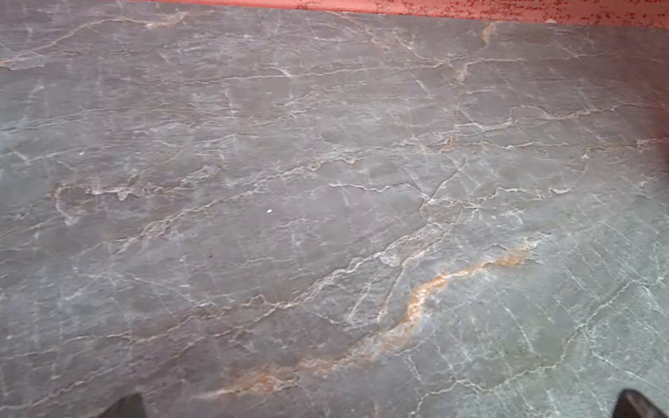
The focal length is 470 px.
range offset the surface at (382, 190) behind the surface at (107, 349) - 64 millimeters
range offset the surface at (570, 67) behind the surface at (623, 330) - 147 millimeters
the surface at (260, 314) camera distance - 225 millimeters
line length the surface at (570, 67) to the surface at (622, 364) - 249 millimeters
